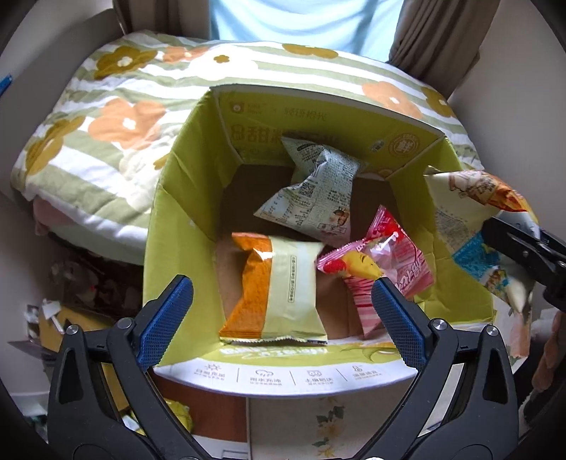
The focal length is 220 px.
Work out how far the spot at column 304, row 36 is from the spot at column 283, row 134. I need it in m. 1.141 m
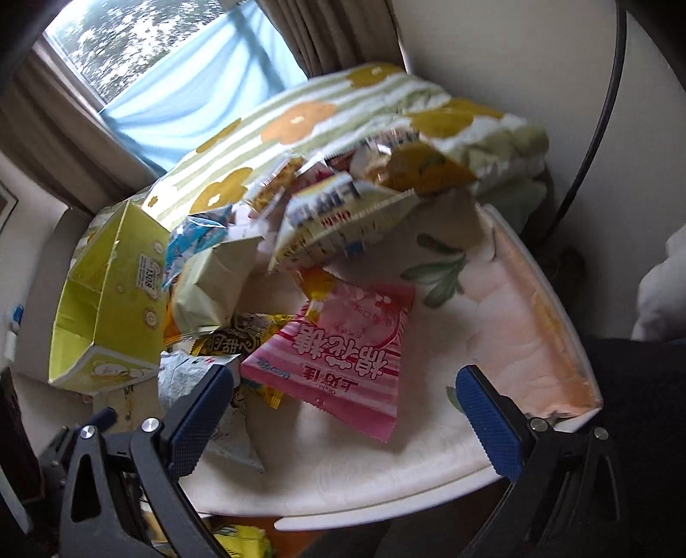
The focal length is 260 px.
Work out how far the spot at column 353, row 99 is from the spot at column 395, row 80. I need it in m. 0.172 m
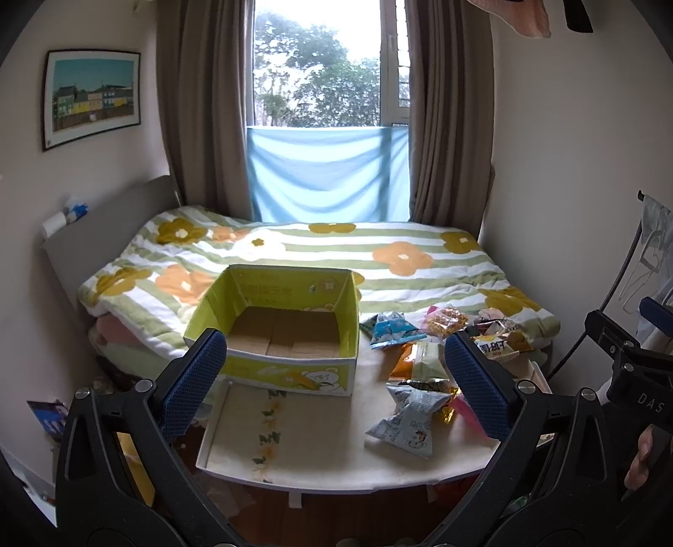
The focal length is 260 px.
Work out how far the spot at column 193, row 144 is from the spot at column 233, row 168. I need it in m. 0.342 m
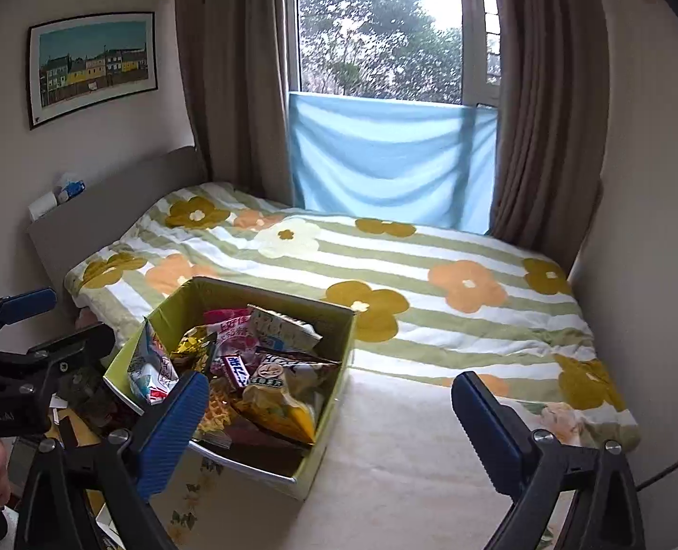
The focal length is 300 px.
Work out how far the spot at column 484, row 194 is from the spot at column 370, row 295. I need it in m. 0.909 m
